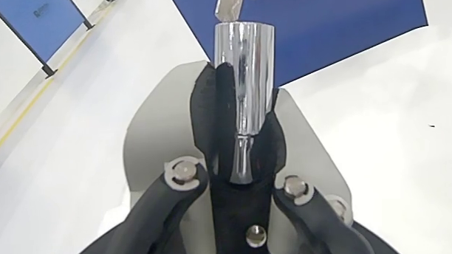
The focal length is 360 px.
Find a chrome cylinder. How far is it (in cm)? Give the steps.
Position in the image: (242, 44)
Edge pixels: (244, 22), (244, 183)
Apparent span = 183 − 22 = 161 px
Real span ≈ 4.8 cm
Distance = focal length × real span / apparent span = 360 × 4.8 / 161 = 10.7 cm
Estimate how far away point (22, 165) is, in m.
2.561
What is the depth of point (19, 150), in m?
2.806
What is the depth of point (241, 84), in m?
0.106
